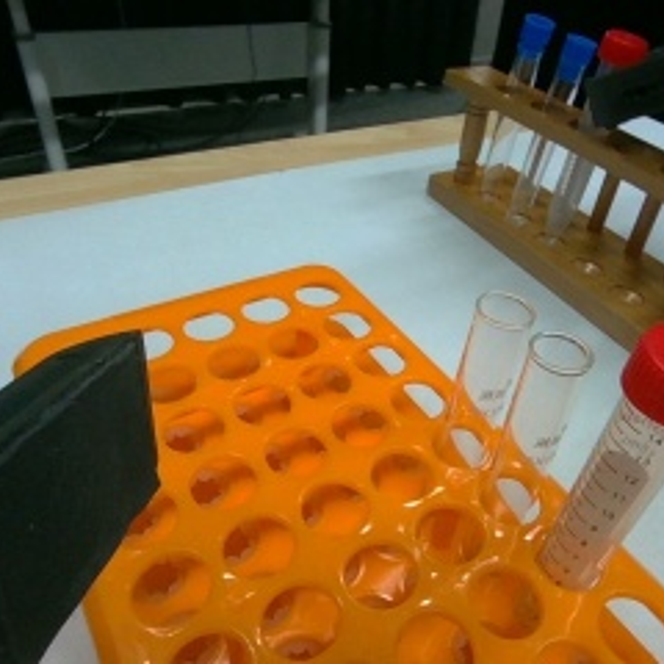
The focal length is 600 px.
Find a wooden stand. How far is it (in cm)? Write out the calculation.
Location: (629, 291)
Opposite edges: (581, 313), (659, 151)
Span in pixels = sqrt((659 - 581)^2 + (313 - 151)^2) = 180 px
True span: about 9.0 cm
Depth = focal length * true span / span in pixels = 600 * 9.0 / 180 = 30.0 cm
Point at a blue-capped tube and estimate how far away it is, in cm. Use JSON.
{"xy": [538, 26], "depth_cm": 31.9}
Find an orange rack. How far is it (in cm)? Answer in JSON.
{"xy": [314, 549], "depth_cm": 15.3}
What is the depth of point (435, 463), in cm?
17.9
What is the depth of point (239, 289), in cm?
23.5
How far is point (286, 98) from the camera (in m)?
2.271
